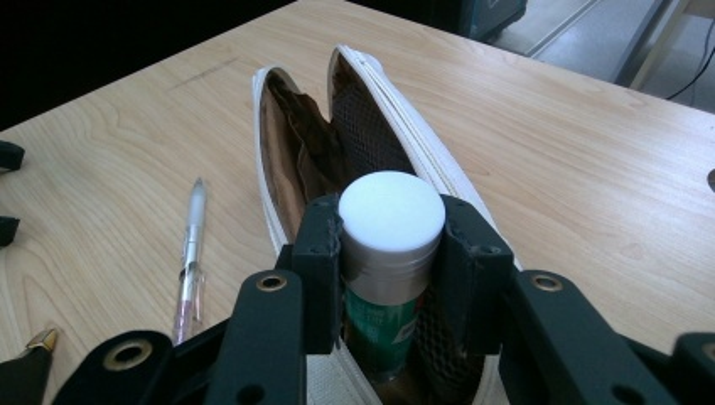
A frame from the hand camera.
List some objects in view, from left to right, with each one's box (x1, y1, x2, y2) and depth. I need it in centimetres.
- silver pen: [174, 177, 206, 344], 21.7 cm
- white pencil case: [253, 46, 506, 403], 21.9 cm

